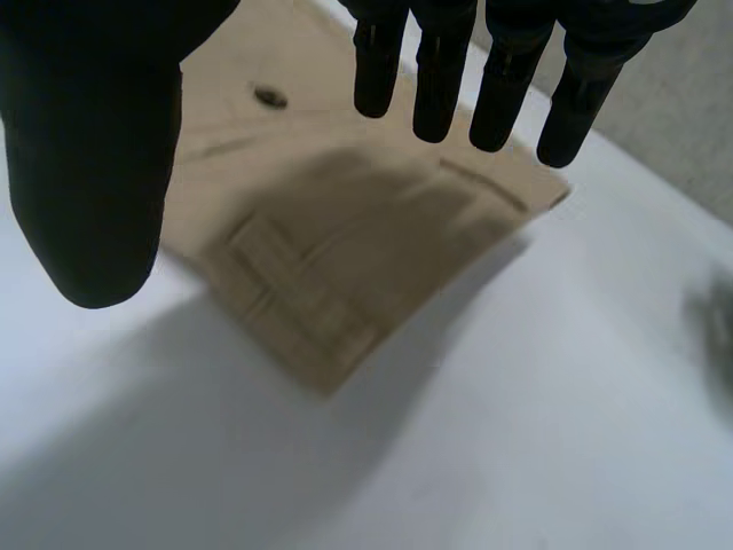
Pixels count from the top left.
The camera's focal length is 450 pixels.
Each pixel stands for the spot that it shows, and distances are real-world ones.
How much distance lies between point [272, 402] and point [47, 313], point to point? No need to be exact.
3 inches
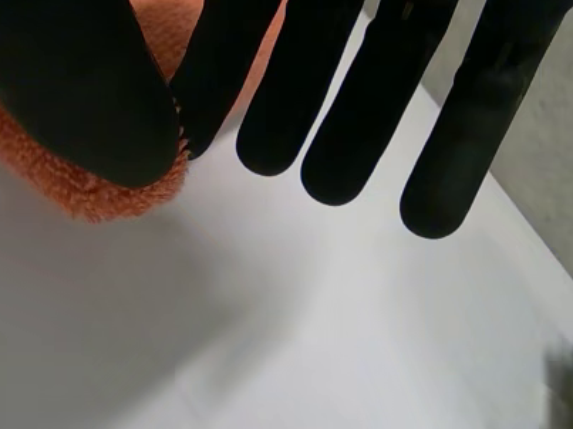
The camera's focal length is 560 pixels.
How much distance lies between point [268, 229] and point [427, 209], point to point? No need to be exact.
5 inches
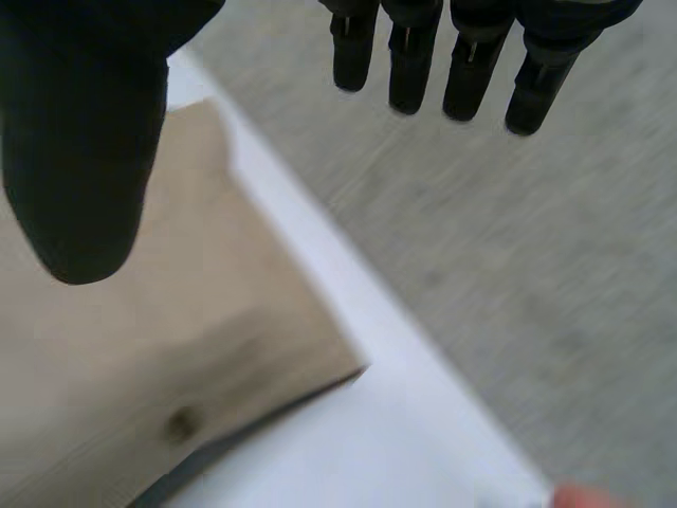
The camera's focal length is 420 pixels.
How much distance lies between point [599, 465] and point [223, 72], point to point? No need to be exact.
35 inches
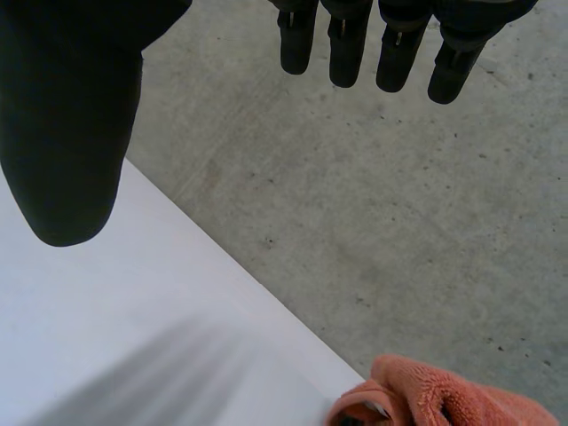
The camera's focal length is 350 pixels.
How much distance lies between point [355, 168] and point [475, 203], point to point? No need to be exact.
9 inches
